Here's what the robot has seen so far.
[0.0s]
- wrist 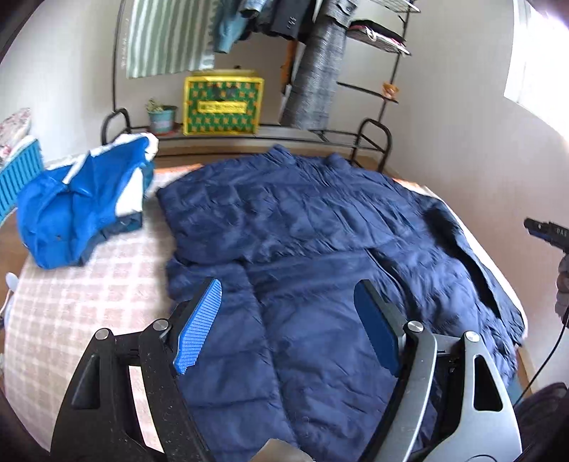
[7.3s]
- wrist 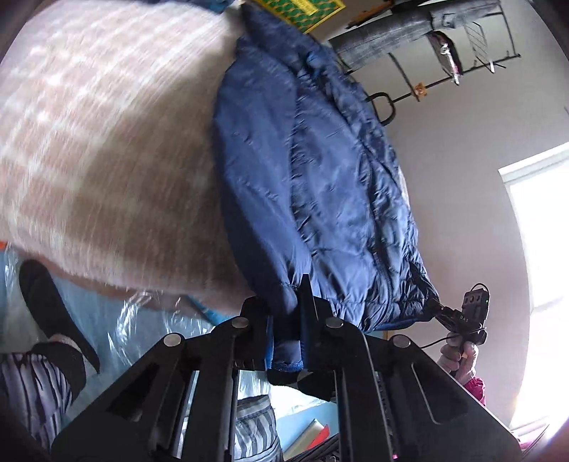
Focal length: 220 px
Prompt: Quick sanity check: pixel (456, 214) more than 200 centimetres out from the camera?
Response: No

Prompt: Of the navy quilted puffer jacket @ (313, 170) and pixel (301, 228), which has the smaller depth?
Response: Pixel (301, 228)

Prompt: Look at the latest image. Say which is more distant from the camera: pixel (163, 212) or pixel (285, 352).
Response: Pixel (163, 212)

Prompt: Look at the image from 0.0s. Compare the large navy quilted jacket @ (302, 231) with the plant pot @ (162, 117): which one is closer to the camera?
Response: The large navy quilted jacket

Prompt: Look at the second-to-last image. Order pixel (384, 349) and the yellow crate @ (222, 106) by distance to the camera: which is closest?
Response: Pixel (384, 349)

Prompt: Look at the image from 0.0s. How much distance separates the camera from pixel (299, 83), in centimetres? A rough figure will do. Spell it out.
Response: Seventy-one centimetres

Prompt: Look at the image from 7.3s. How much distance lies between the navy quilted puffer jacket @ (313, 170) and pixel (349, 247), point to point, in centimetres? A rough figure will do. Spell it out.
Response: Ten centimetres

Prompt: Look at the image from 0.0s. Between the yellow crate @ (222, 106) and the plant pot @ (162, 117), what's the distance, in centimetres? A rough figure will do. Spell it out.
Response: Twenty-nine centimetres

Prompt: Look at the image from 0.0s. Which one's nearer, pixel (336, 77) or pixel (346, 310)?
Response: Pixel (346, 310)

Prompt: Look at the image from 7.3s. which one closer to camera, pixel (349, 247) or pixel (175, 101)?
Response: Pixel (175, 101)

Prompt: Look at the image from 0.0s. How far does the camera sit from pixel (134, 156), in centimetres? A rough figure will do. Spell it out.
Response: Twenty-eight centimetres

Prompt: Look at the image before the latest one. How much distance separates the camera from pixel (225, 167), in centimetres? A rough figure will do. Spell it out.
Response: Forty-six centimetres

